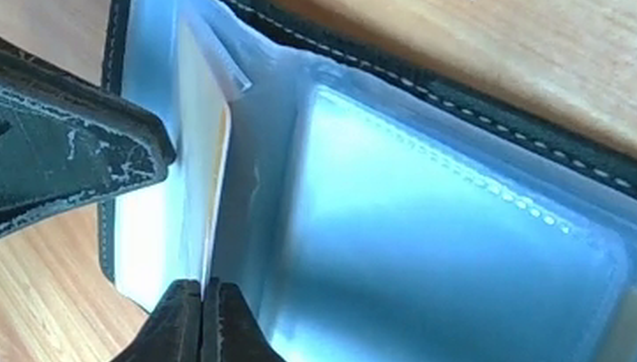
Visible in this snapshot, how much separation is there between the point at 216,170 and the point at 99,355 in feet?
0.49

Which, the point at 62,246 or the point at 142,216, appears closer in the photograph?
the point at 142,216

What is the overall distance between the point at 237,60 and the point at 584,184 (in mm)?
70

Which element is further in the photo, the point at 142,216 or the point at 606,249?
the point at 142,216

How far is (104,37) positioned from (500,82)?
125mm

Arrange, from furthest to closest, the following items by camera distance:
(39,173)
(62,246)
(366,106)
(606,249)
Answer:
(62,246), (39,173), (366,106), (606,249)

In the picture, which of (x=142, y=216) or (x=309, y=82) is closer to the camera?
(x=309, y=82)

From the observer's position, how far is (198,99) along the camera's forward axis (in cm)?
15.6

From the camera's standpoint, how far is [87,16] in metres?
0.21

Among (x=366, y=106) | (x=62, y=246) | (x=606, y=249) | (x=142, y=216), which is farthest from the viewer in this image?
(x=62, y=246)

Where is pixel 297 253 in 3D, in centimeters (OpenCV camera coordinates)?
(-0.5, 1.4, 14.7)

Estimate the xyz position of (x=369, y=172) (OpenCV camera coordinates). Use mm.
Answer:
(8, -1, 132)

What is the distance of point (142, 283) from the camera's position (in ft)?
0.65

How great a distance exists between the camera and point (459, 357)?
0.13 meters

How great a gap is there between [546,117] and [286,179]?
0.05 m

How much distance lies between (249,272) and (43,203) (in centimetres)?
5.0

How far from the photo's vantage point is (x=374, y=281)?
5.34 inches

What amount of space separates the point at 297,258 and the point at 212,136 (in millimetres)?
29

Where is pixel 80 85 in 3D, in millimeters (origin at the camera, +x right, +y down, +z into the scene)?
(-53, -21, 163)

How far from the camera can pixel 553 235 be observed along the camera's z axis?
4.41 inches

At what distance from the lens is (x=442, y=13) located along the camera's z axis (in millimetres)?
123

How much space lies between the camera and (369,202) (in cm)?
13.3

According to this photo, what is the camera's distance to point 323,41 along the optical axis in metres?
0.14
